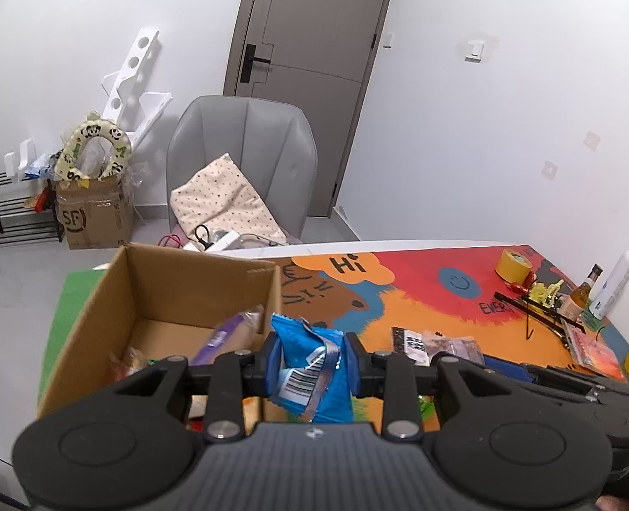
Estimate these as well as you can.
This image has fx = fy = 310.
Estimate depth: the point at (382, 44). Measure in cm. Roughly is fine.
157 centimetres
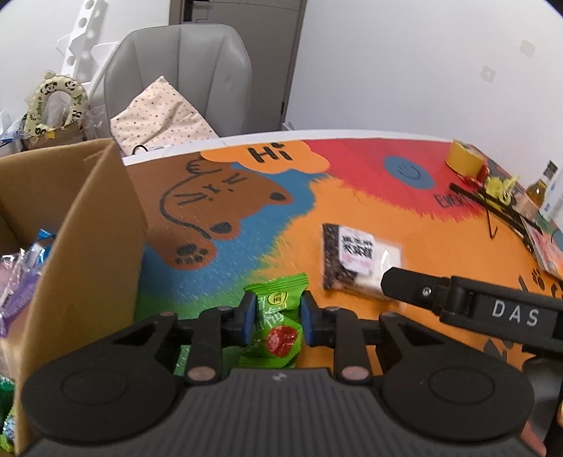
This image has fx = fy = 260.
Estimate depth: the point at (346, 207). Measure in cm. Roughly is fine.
28 centimetres
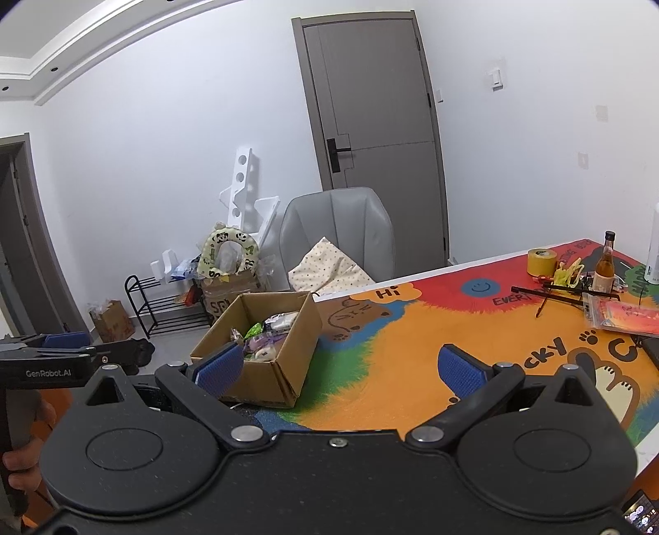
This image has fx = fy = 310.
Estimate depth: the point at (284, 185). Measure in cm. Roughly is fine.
204 centimetres
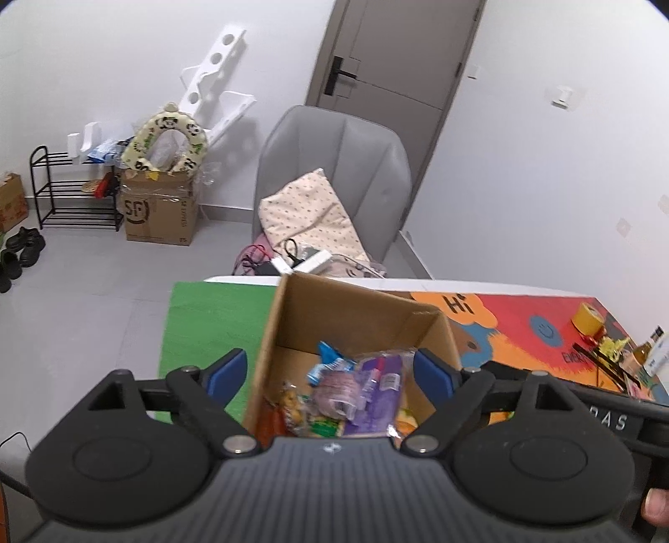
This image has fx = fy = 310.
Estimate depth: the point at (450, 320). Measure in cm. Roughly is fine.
46 centimetres
